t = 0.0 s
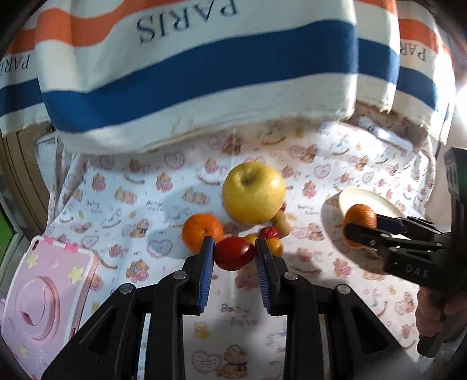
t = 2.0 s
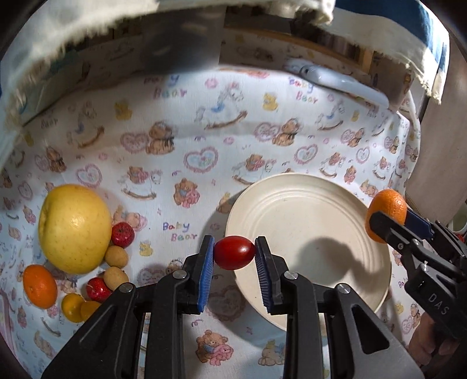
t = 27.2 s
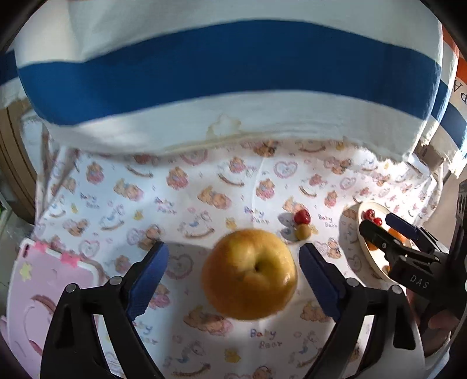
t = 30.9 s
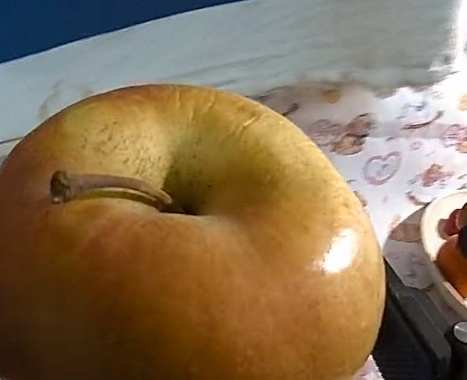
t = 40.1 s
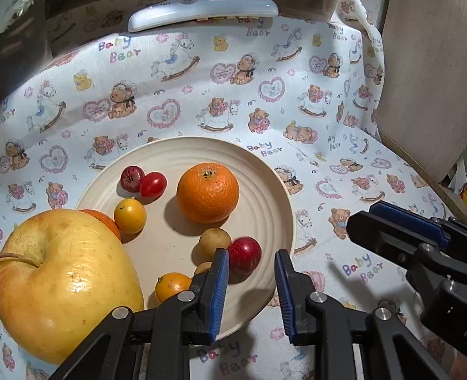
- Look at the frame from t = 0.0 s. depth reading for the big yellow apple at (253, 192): 0.211 metres
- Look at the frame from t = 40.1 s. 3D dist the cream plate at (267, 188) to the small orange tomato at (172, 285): 0.115 metres
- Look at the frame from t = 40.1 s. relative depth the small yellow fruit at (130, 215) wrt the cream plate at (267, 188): -0.034 metres
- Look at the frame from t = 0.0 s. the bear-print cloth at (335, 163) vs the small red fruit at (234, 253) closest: the small red fruit
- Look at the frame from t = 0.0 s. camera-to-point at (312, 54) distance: 0.126 metres
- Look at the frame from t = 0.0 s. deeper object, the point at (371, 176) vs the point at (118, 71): the point at (371, 176)
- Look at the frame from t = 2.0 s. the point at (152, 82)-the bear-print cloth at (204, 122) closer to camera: the point at (152, 82)
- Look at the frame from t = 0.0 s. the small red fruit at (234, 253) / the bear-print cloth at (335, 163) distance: 0.288 metres
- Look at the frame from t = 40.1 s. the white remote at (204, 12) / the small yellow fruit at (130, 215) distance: 0.181 metres
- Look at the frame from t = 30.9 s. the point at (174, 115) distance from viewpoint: 0.088 metres
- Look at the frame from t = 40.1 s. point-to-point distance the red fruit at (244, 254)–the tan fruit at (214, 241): 0.022 metres
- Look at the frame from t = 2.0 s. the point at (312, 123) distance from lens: 0.178 metres
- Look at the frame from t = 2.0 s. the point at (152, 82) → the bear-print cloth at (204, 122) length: 0.060 metres
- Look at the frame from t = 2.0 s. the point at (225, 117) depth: 0.151 metres
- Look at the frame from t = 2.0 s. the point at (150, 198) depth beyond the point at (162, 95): 0.069 metres
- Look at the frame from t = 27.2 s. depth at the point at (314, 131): 0.142 metres
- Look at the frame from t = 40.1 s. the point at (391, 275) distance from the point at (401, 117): 0.256 metres
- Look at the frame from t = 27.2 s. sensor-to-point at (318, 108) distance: 0.128 metres
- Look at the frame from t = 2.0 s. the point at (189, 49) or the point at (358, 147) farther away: the point at (358, 147)
